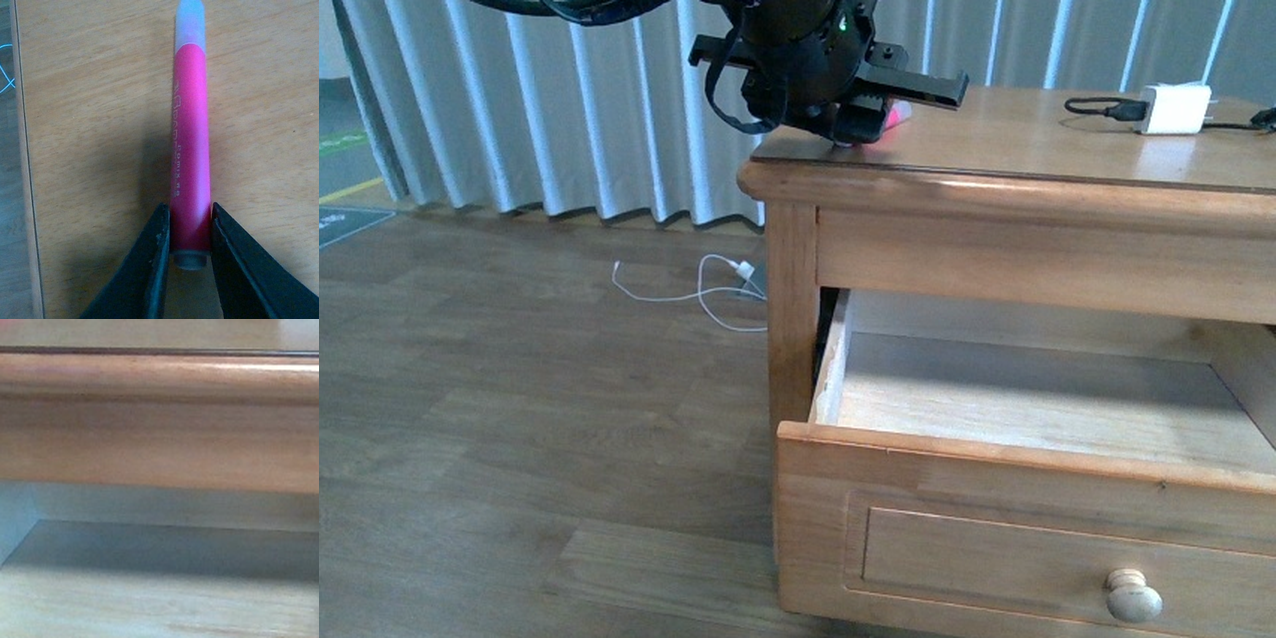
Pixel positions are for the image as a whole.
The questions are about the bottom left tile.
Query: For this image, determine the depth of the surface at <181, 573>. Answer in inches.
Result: 20.2 in
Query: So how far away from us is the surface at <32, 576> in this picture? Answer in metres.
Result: 0.534 m
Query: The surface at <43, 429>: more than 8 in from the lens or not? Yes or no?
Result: Yes
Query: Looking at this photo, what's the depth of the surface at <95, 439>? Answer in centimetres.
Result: 41.4 cm
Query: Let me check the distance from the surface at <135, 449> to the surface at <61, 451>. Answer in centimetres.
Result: 5.0 cm
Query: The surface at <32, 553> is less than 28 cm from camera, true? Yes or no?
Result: No
